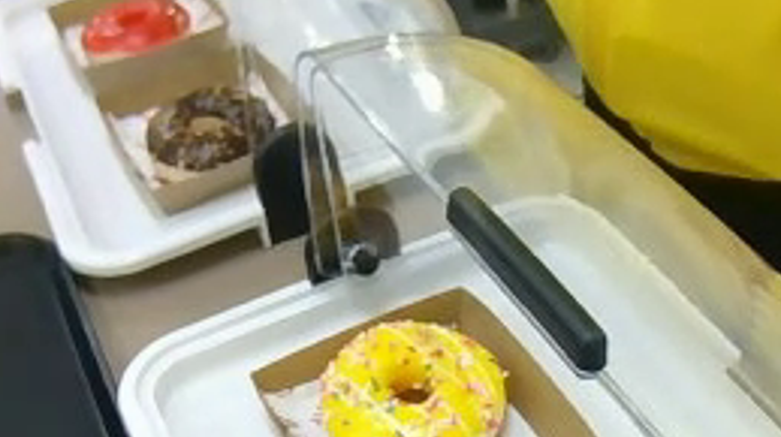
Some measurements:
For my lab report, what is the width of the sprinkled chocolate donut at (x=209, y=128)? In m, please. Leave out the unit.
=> 0.089
